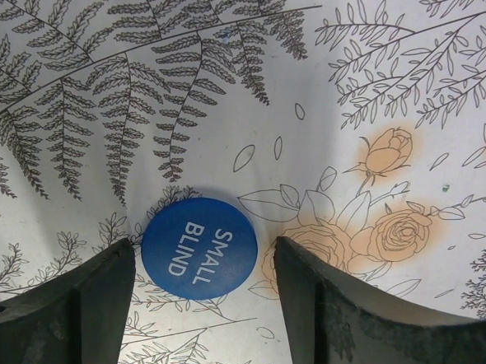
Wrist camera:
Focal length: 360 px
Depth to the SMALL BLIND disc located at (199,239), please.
Roughly 147 millimetres from the viewpoint.

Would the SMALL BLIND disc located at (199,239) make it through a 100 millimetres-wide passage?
Yes

